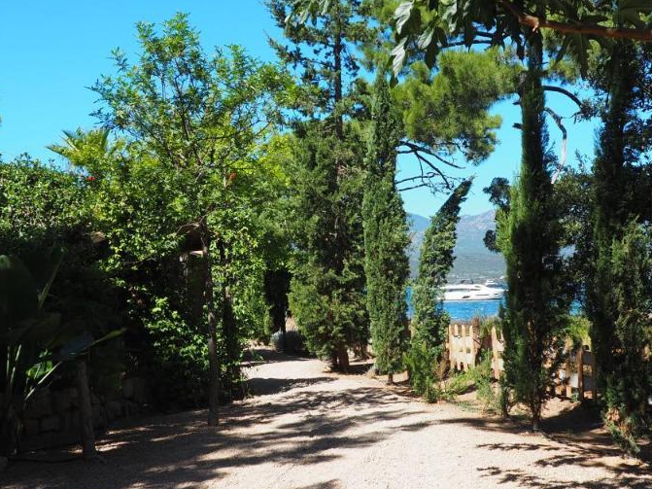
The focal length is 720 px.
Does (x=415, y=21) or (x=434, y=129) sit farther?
(x=434, y=129)

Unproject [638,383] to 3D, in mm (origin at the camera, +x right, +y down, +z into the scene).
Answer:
(3010, 1332, 6578)

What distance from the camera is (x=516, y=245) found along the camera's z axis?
8.45m

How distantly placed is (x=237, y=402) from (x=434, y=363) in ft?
12.2

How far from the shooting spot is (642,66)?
1027 centimetres

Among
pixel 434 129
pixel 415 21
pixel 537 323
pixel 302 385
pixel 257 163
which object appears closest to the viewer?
pixel 415 21

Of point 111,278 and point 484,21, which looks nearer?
point 484,21

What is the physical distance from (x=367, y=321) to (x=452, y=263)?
3445 millimetres

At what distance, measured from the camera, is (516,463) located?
649cm

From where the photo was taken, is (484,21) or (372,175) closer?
(484,21)

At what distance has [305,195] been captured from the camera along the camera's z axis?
17.6m

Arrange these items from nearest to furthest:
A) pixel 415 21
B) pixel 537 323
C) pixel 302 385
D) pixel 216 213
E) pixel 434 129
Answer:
pixel 415 21, pixel 537 323, pixel 216 213, pixel 302 385, pixel 434 129

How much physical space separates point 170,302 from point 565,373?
5805 millimetres

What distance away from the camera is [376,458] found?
6955 millimetres

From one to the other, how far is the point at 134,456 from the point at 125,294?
323 cm

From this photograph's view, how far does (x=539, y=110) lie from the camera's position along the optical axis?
844cm

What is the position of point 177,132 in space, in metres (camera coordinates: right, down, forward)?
(-1.90, -1.42, 9.61)

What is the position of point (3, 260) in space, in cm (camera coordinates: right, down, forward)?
(-292, 16, 681)

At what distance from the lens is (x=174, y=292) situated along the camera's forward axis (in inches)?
413

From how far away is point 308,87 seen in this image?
2270cm

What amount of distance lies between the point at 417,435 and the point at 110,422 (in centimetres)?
442

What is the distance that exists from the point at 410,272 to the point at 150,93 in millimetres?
7138

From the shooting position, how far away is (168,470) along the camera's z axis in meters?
6.90
